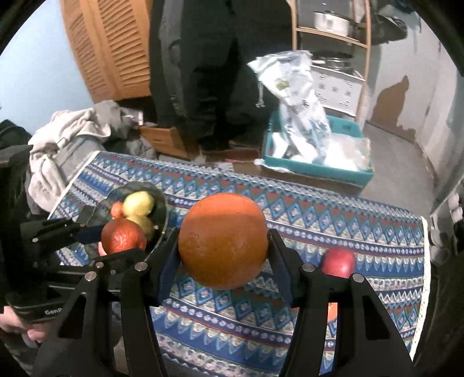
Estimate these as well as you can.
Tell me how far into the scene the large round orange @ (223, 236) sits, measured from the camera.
8.5 cm

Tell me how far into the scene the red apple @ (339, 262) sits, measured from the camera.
22.7 cm

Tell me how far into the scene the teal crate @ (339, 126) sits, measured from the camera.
55.1 cm

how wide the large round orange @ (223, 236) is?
5.0 cm

